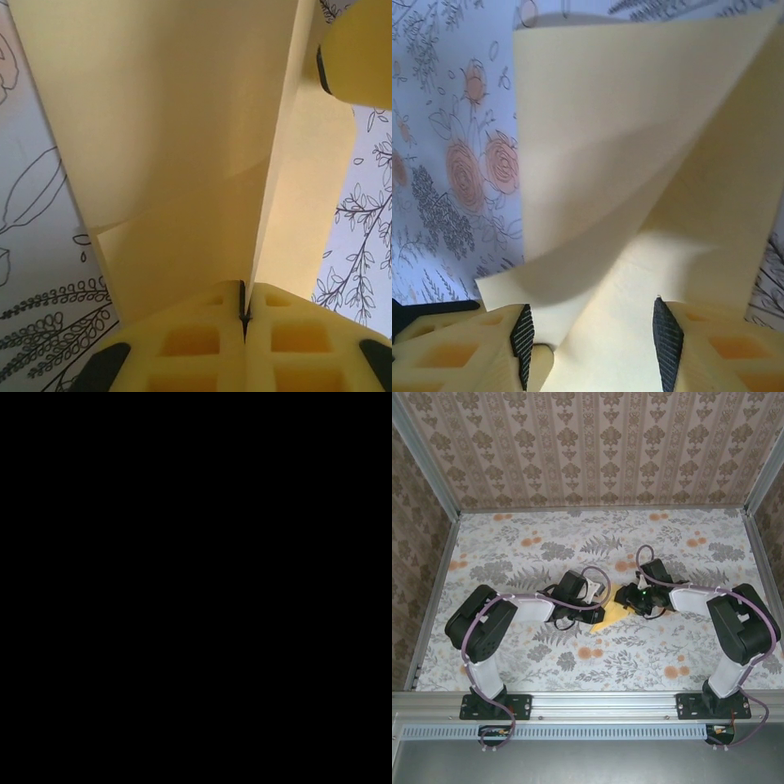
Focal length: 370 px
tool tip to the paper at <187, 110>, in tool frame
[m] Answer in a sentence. The displacement from the fingertips to the paper at <187, 110> in the end-effector frame is 0.015m left, 0.042m up and 0.027m forward.
